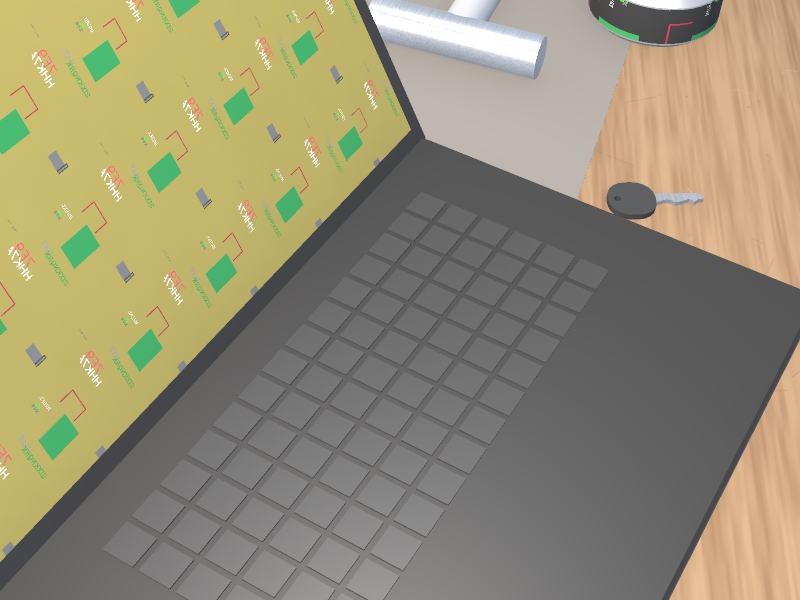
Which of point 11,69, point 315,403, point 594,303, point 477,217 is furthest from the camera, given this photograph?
point 477,217

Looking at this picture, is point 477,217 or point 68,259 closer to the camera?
point 68,259

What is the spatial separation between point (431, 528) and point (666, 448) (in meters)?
0.116

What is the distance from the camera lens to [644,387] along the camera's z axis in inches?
23.12

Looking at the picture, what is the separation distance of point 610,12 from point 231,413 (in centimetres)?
38.5

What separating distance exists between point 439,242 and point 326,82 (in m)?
0.101

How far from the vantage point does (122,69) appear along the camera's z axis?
0.546 m

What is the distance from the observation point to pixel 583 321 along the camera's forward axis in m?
0.615

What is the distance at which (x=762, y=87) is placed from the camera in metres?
0.772

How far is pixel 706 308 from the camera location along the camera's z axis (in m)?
0.624

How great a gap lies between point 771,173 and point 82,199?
395 millimetres

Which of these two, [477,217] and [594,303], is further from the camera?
[477,217]

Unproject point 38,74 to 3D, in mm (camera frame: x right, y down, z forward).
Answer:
(-148, -93, 513)

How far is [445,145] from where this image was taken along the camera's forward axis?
0.723m

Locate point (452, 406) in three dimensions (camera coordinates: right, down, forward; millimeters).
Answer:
(24, 49, 575)

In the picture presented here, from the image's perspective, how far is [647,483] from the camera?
1.803ft

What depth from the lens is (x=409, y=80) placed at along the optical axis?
76.4 cm

